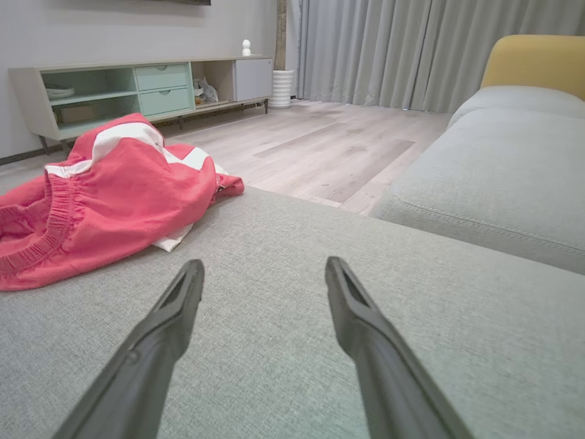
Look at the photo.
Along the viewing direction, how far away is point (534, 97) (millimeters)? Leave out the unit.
1657

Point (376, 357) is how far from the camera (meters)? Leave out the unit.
0.067

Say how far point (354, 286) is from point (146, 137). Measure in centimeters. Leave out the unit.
28.4

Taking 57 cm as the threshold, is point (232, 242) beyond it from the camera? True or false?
False.

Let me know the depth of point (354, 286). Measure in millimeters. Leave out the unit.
89

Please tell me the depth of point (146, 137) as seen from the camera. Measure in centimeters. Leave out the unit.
29.6

